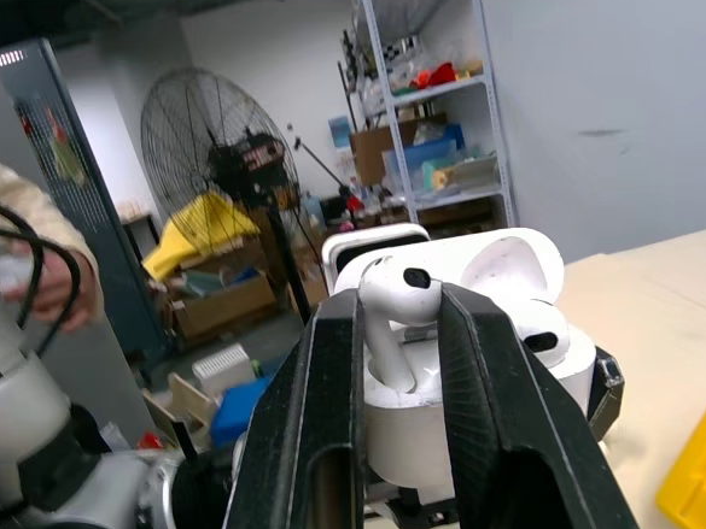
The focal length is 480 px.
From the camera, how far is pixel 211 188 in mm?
1345

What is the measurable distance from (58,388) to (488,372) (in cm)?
28.8

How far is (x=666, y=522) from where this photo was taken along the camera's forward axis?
26.7 centimetres

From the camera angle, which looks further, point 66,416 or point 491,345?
point 66,416

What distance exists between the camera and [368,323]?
9.5 cm

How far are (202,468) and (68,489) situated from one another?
0.07 m

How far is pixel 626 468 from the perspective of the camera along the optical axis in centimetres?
31.0

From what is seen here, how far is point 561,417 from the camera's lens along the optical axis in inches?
2.38

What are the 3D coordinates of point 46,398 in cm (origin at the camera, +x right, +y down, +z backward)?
(-16.6, 7.3, -25.5)

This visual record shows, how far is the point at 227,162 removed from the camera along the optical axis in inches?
50.94

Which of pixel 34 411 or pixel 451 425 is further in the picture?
pixel 34 411

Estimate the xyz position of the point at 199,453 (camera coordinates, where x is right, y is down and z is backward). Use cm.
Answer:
(-9.3, 11.5, -28.6)

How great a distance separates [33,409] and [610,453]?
0.36 m

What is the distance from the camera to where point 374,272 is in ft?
0.31

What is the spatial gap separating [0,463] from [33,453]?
0.045 feet

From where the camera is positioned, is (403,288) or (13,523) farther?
(13,523)

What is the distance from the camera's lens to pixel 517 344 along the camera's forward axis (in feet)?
0.23

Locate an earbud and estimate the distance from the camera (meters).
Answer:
[392,299], 0.090 meters
